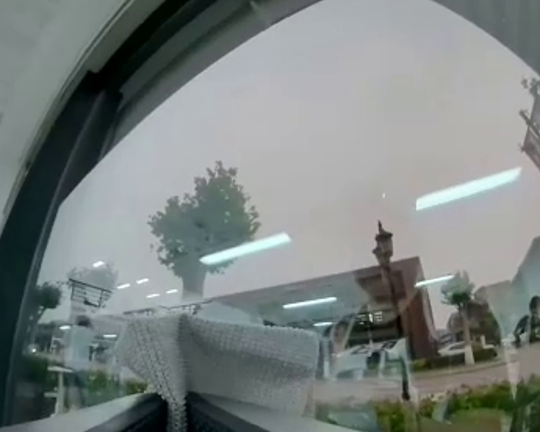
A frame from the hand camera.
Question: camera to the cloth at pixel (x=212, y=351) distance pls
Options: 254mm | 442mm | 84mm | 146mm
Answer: 84mm

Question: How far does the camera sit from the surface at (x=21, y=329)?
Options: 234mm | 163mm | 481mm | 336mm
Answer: 336mm

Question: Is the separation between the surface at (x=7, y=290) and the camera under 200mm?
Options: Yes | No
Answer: No

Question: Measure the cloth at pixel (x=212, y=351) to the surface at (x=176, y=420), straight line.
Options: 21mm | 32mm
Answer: 32mm

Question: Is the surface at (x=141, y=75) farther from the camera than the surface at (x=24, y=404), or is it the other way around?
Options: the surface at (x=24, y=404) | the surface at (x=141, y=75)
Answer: the surface at (x=141, y=75)

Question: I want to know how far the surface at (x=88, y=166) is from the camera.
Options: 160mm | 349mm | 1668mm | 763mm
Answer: 763mm

